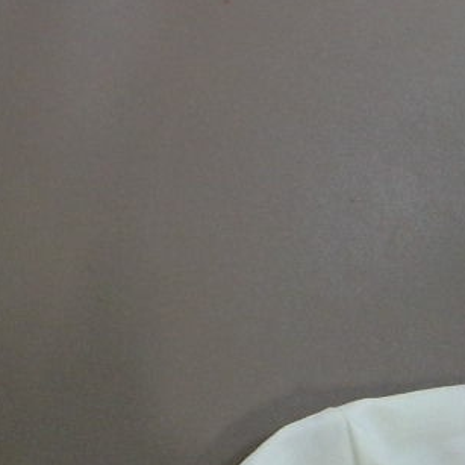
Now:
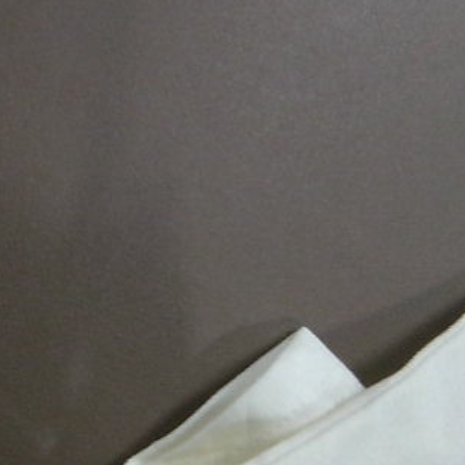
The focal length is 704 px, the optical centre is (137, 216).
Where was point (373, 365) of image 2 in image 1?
out of view
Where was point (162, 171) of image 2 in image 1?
out of view
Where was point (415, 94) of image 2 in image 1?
out of view
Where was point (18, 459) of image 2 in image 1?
out of view
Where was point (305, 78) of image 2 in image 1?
out of view
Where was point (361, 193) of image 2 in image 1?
out of view
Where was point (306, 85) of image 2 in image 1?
out of view
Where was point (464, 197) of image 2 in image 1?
out of view
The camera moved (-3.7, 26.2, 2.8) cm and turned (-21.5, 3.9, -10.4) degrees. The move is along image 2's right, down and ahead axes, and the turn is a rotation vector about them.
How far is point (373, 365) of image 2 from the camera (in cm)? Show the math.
Match in image 1: out of view, so can't triangulate
Estimated depth ≈ 19.2 cm
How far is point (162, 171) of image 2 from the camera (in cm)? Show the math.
Match in image 1: out of view, so can't triangulate
Estimated depth ≈ 17.7 cm
